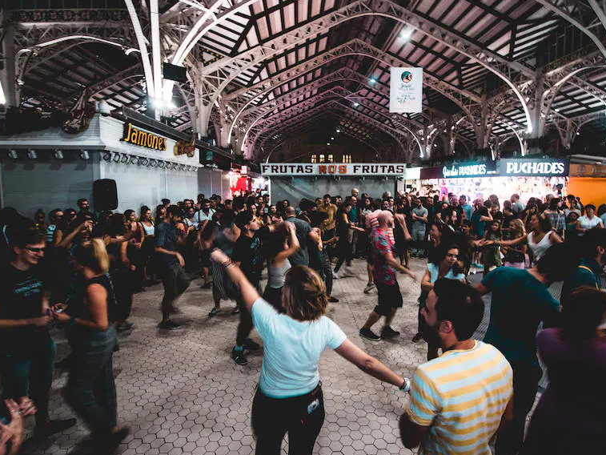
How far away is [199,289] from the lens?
7483 mm

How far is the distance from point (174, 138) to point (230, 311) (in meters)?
9.69

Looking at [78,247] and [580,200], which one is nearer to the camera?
[78,247]

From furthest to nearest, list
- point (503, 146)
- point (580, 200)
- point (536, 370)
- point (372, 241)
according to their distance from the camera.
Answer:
point (503, 146), point (580, 200), point (372, 241), point (536, 370)

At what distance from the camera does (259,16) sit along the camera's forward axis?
13.5 metres

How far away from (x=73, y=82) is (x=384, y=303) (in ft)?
78.0

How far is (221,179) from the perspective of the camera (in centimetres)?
2105

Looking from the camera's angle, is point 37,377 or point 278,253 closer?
point 37,377

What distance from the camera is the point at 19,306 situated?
2650mm

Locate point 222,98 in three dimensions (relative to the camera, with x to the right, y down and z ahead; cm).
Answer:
(-503, -811, 2160)

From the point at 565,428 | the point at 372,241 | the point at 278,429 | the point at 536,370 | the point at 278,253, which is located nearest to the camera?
the point at 565,428

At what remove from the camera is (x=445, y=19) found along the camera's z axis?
50.1 feet

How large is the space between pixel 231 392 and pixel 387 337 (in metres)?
2.29

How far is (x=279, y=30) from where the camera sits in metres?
16.3

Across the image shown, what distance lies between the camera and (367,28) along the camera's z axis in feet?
62.8

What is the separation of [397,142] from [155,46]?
1330 inches

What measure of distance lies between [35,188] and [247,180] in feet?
77.3

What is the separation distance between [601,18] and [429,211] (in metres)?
8.29

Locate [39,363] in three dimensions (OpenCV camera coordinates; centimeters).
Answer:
(-212, 109, 284)

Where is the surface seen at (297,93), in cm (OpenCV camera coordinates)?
(-37, -992, 2525)

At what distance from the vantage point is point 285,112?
31515 millimetres

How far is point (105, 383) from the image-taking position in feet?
9.16

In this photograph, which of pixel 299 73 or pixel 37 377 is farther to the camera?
pixel 299 73
